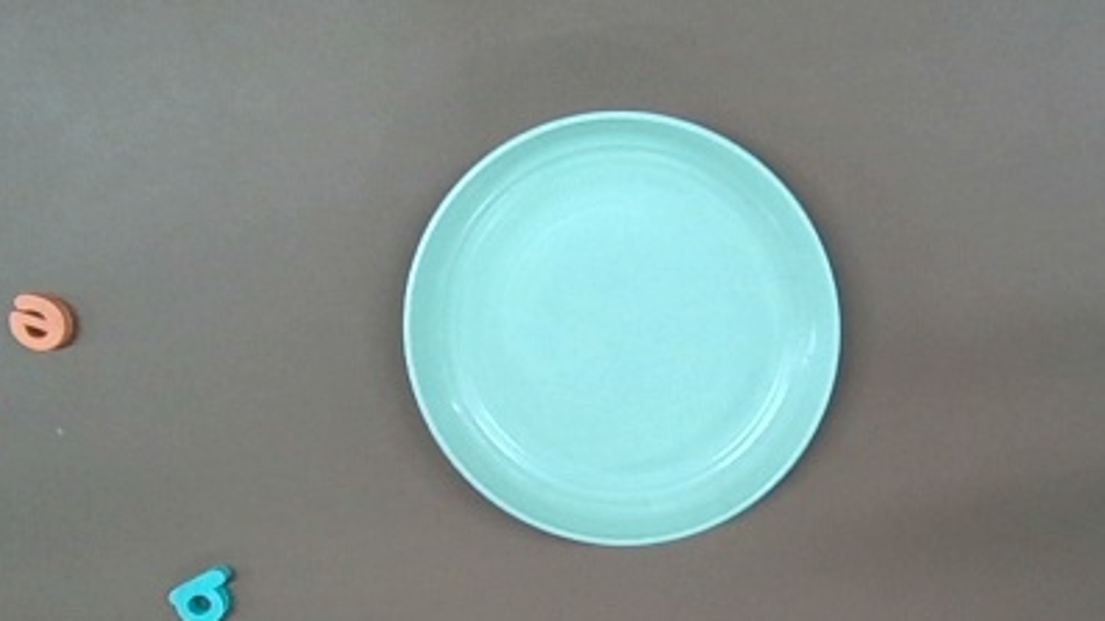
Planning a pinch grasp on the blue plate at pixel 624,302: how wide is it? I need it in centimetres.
In reality, the blue plate at pixel 624,302 is 19.8 cm wide.

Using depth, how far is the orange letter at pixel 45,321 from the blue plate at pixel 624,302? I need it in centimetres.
The direct distance between the orange letter at pixel 45,321 and the blue plate at pixel 624,302 works out to 27.0 cm.

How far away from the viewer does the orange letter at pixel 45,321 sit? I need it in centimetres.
The range from the camera to the orange letter at pixel 45,321 is 49.8 cm.

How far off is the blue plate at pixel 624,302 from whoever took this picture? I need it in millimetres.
Seen from the camera, the blue plate at pixel 624,302 lies at a depth of 507 mm.

